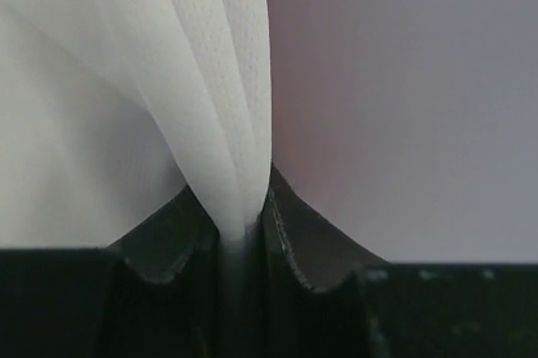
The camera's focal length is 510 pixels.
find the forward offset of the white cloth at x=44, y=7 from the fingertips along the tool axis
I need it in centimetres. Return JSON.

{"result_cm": 6.8}

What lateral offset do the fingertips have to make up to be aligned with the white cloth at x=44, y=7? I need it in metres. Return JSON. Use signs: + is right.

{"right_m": -0.073}

